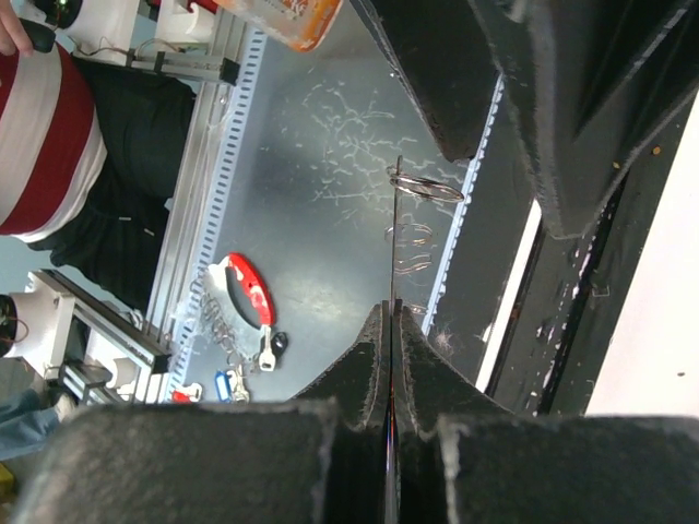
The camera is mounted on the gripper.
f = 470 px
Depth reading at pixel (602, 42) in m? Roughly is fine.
0.09
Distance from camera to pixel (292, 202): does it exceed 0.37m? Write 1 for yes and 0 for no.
1
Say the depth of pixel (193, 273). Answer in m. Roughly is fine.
0.68
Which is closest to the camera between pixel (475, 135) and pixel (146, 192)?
pixel (475, 135)
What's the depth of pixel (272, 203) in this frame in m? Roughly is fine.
0.60
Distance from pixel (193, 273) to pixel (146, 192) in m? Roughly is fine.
0.25
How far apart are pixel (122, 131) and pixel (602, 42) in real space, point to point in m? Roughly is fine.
0.85
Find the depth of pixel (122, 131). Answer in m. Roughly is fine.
0.81
